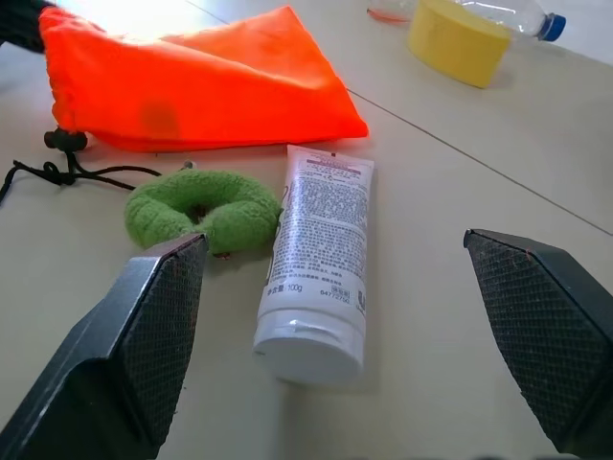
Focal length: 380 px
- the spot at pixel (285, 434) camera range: 13.9cm
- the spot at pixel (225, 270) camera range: 18.7cm
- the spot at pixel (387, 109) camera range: 32.1cm
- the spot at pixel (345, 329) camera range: 13.3cm
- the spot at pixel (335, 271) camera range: 15.1cm
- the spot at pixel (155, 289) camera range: 6.7cm
